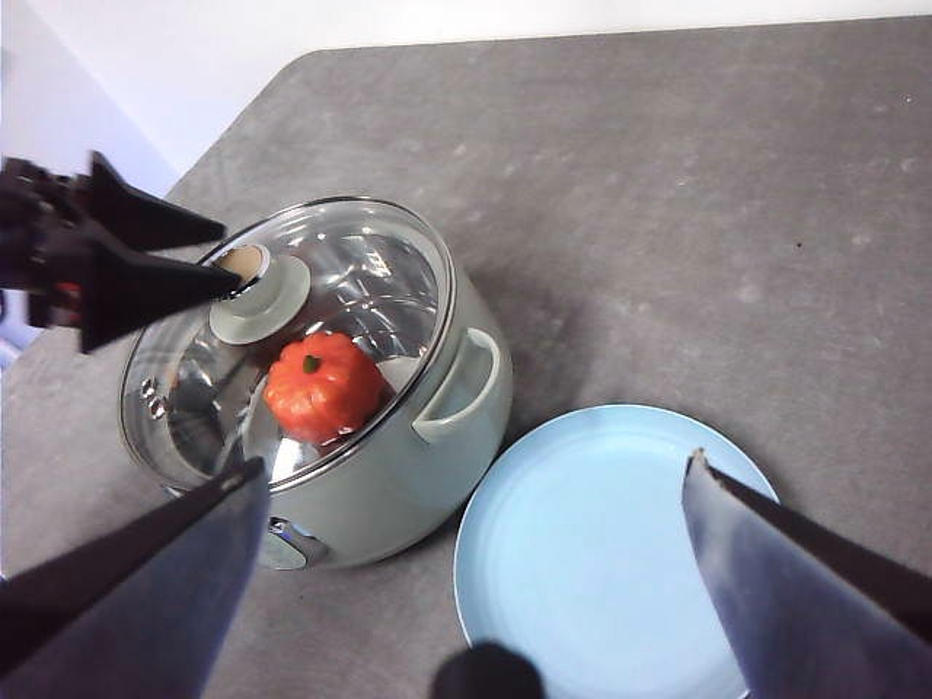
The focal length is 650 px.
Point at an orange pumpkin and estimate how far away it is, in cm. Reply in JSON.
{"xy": [324, 385], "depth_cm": 44.7}
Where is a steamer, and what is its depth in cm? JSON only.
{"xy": [366, 439], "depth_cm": 36.2}
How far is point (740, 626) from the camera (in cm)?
10.9
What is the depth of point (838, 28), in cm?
62.1
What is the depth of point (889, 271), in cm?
45.8
